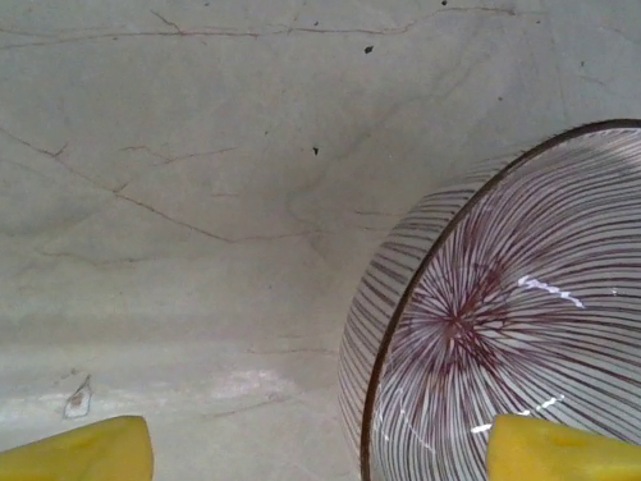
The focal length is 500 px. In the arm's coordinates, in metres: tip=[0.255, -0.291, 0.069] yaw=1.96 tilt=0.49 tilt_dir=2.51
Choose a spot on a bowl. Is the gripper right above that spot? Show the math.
Bowl: at (553, 288)
Spot straight below the gripper: (241, 349)
Offset right in the picture ≈ 0.092 m
Offset up in the picture ≈ 0.012 m
Picture right, in the arm's axes = (cos(yaw), sin(yaw)) = (cos(1.96), sin(1.96)) = (-0.379, 0.925)
Picture up, in the arm's axes = (-sin(yaw), cos(yaw)) = (-0.925, -0.379)
Move = offset right × picture right + offset up × picture up = 0.092 × (-0.379, 0.925) + 0.012 × (-0.925, -0.379) = (-0.046, 0.081) m
Goal = tip + move = (0.255, -0.291) + (-0.046, 0.081) = (0.209, -0.210) m
Distance to move = √((-0.046)² + 0.081²) = 0.093 m
Lined up (within 0.02 m)? 0.093 ≥ 0.02, so no
